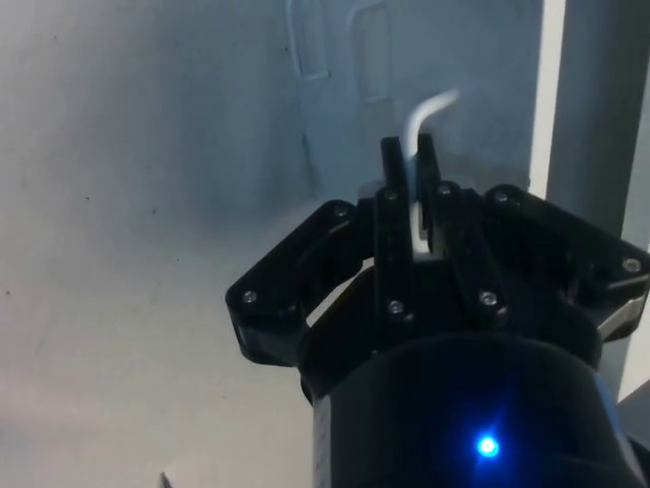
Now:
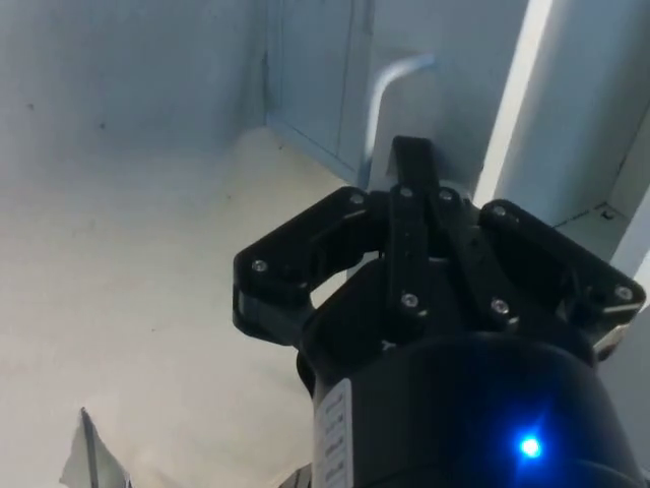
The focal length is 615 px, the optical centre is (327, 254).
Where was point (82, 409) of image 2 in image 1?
[162, 474]
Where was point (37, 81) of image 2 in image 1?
[92, 177]
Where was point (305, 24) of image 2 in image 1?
[325, 104]
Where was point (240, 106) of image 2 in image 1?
[282, 183]
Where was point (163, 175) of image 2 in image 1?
[215, 251]
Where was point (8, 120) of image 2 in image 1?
[70, 211]
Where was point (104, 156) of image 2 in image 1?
[158, 236]
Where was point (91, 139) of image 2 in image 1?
[145, 223]
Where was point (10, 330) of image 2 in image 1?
[87, 398]
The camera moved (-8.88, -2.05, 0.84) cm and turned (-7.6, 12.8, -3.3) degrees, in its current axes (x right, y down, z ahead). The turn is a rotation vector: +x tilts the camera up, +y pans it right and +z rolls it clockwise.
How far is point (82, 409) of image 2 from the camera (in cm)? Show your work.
Match in image 1: (162, 474)
Lens distortion: small
Without the rotation = (162, 474) rotated by (7.6, -12.8, 3.3) degrees = (1, 387)
Shift in x = 1 - 82 = -81 px
Pixels from centre = 1 - 327 = -326 px
Depth = (focal length * move right - pixels from centre * move ahead) / shift = (615 * (-8.88) - (-326) * 0.84) / (-81) = (-5461.2 - (-273.84)) / (-81) = -5187.36 / (-81) = 64.0 cm
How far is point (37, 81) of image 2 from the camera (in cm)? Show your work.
Match in image 1: (92, 177)
Lens distortion: small
Without the rotation = (92, 177) rotated by (7.6, -12.8, 3.3) degrees = (-85, 57)
Shift in x = -85 - 37 = -122 px
Pixels from centre = -85 - 327 = -412 px
Depth = (focal length * move right - pixels from centre * move ahead) / shift = (615 * (-8.88) - (-412) * 0.84) / (-122) = (-5461.2 - (-346.08)) / (-122) = -5115.12 / (-122) = 41.9 cm
